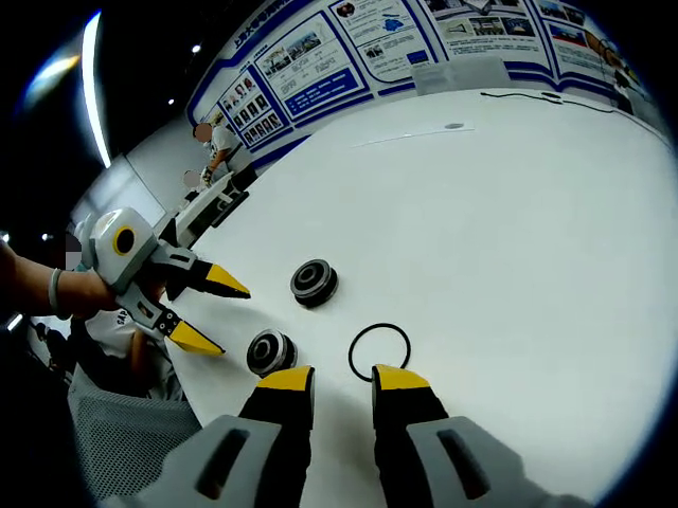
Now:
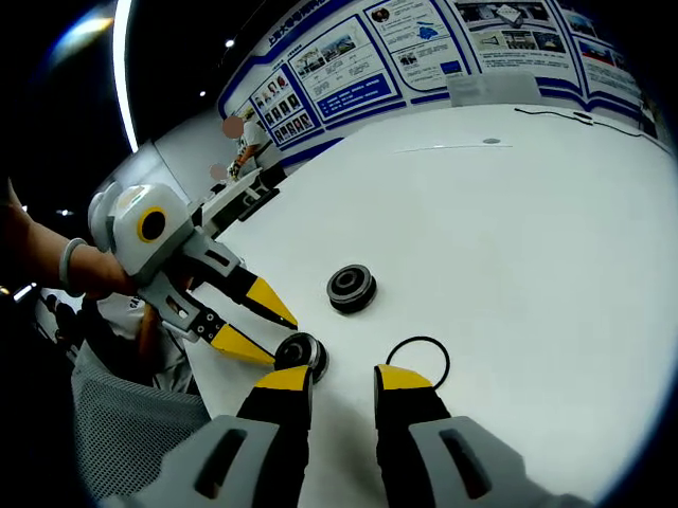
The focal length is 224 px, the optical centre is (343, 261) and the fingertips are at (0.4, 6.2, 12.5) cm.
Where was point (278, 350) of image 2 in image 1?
[249, 348]
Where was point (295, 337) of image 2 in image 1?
[263, 333]
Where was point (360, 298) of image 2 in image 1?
[321, 291]
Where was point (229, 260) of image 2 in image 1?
[189, 258]
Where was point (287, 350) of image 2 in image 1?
[257, 347]
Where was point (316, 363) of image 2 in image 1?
[284, 357]
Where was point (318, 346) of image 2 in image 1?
[284, 340]
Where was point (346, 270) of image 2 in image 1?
[307, 265]
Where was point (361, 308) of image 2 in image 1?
[324, 301]
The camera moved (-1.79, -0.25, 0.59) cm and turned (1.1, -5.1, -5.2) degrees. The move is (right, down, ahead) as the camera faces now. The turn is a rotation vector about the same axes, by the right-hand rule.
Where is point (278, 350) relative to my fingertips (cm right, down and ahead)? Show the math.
In image 1: (249, 348)
Lens distortion: too large to triangulate
Depth ~ 16.5 cm
Right of the camera ~ -5.2 cm
Down from the camera ~ 7.2 cm
From the fingertips = (right, down, depth) - fingertips = (-5.2, 7.2, 16.5) - (0.4, 6.2, 12.5) = (-5.6, 1.0, 4.0) cm
Between the fingers? no
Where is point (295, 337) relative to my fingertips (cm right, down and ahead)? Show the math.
In image 1: (263, 333)
Lens distortion: too large to triangulate
Depth ~ 17.0 cm
Right of the camera ~ -3.9 cm
Down from the camera ~ 6.1 cm
From the fingertips = (right, down, depth) - fingertips = (-3.9, 6.1, 17.0) - (0.4, 6.2, 12.5) = (-4.3, -0.1, 4.5) cm
Between the fingers? no
